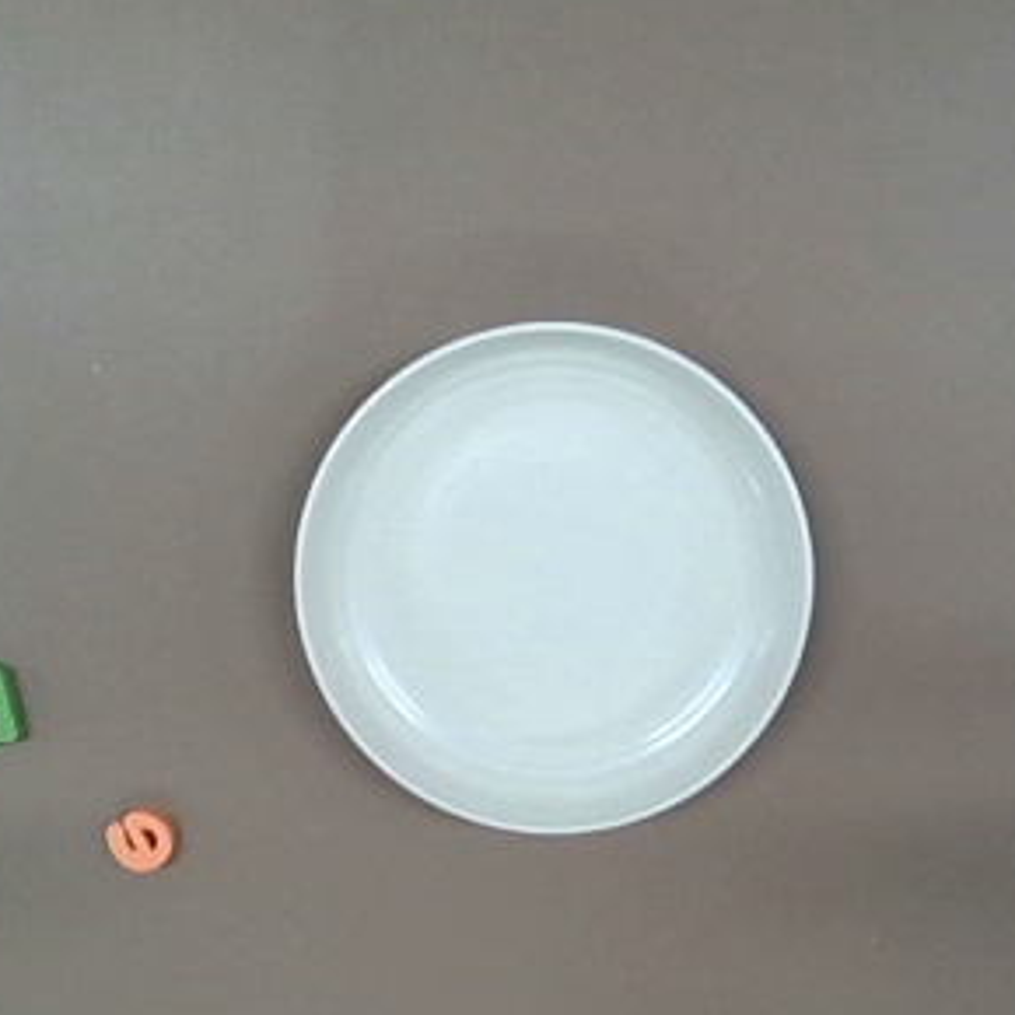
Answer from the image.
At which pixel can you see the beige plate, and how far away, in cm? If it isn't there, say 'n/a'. (x=554, y=582), 53.9 cm
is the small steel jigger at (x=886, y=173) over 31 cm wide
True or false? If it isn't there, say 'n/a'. n/a
